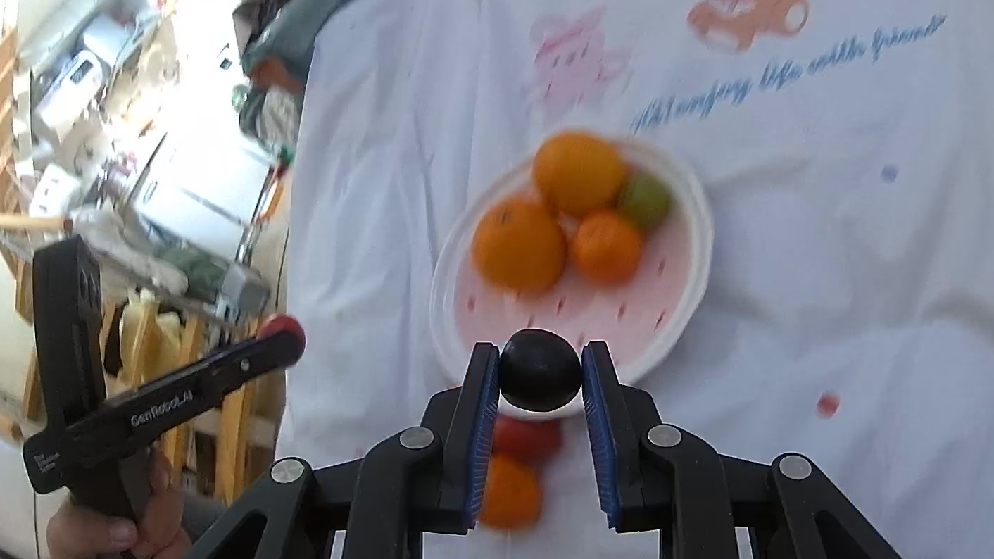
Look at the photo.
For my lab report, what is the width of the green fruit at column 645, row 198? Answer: 3.1 cm, roughly.
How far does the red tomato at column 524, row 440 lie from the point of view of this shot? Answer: The red tomato at column 524, row 440 sits about 22.1 cm away.
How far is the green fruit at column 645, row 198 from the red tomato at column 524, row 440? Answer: They're about 15.5 cm apart.
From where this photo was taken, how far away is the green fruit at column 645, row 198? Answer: Somewhere near 24.9 cm.
